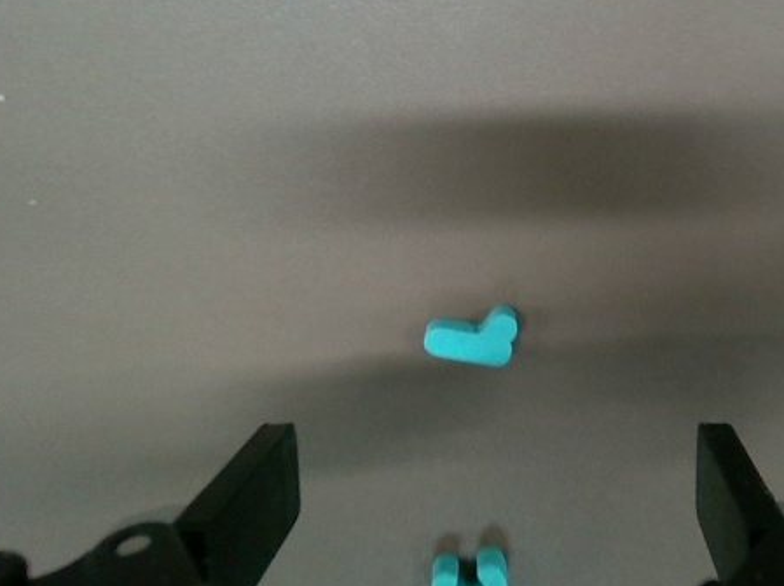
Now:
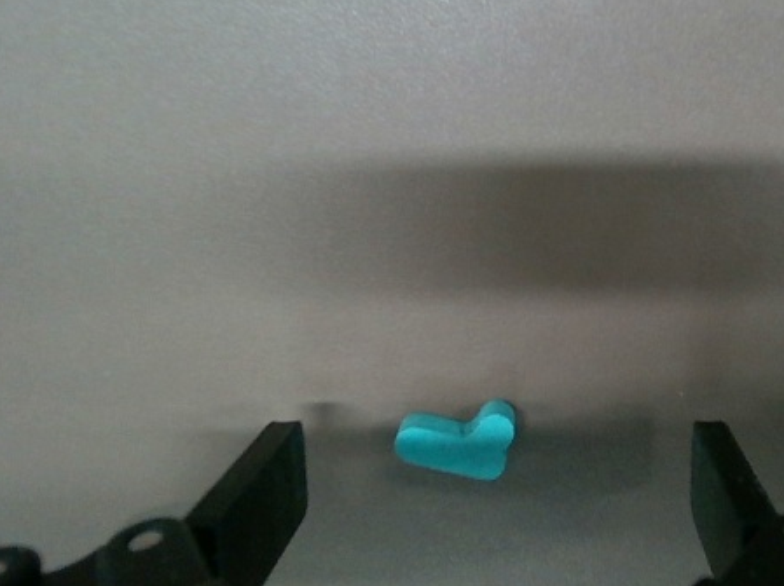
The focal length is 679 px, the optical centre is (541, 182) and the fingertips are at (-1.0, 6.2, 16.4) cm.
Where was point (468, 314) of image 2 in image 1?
[474, 240]
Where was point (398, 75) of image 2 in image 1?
[416, 49]
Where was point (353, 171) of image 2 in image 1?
[381, 127]
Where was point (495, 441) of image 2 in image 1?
[503, 337]
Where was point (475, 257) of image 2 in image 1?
[482, 194]
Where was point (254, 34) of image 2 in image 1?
[296, 18]
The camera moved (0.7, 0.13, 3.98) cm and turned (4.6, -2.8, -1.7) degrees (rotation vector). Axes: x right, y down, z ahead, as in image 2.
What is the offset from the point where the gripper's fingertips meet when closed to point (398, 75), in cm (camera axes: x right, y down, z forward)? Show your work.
Same point in image 1: (416, 49)
Lens distortion: small
With the camera's turn undone = (416, 49) rotated by (-4.6, 2.8, 1.7) degrees = (454, 103)
Disparity in x = 454 - 398 = 56 px
Pixels from centre = 454 - 541 = -87 px
Depth = (focal length * move right - pixels from centre * move ahead) / disparity = (679 * 0.7 - (-87) * 3.98) / 56 = (475.3 - (-346.26)) / 56 = 821.56 / 56 = 14.7 cm
Right of the camera = (x - centre x) * depth / focal length = (398 - 541) * 14.7 / 679 = -3.1 cm
Down from the camera = (y - centre y) * depth / focal length = (75 - 182) * 14.7 / 679 = -2.3 cm
From the fingertips = (right, down, depth) - fingertips = (-3.1, -2.3, 14.7) - (-1.0, 6.2, 16.4) = (-2.1, -8.5, -1.7) cm
Is that point where the fingertips would close? no
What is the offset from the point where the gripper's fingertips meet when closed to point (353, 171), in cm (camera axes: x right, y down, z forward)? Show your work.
Same point in image 1: (381, 127)
Lens distortion: small
With the camera's turn undone = (381, 127) rotated by (-4.6, 2.8, 1.7) degrees = (417, 178)
Disparity in x = 417 - 353 = 64 px
Pixels from centre = 417 - 541 = -124 px
Depth = (focal length * move right - pixels from centre * move ahead) / disparity = (679 * 0.7 - (-124) * 3.98) / 64 = (475.3 - (-493.52)) / 64 = 968.82 / 64 = 15.1 cm
Right of the camera = (x - centre x) * depth / focal length = (353 - 541) * 15.1 / 679 = -4.2 cm
Down from the camera = (y - centre y) * depth / focal length = (171 - 182) * 15.1 / 679 = -0.2 cm
From the fingertips = (right, down, depth) - fingertips = (-4.2, -0.2, 15.1) - (-1.0, 6.2, 16.4) = (-3.2, -6.4, -1.3) cm
Is that point where the fingertips would close? no
